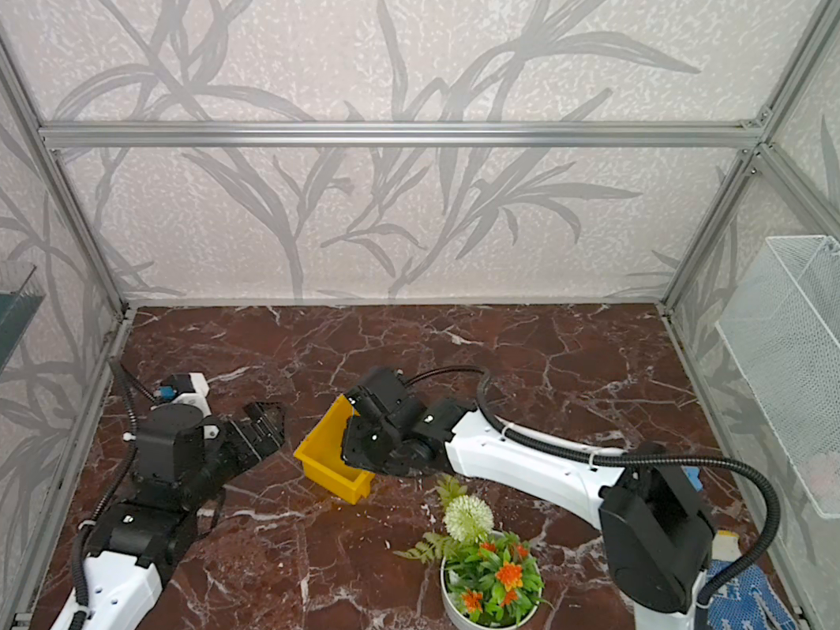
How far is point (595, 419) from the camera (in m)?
1.056
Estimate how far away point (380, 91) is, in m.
0.935
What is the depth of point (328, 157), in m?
1.023
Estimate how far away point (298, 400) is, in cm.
108.9
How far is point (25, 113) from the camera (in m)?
0.910
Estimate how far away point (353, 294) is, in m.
1.266
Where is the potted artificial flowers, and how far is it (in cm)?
(493, 578), 68.5 cm
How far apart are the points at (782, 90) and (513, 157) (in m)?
0.413
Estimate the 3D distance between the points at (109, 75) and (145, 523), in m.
0.720
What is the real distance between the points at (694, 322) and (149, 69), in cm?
113.3
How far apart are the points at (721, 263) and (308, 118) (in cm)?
82.6
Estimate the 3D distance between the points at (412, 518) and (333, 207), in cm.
58.3
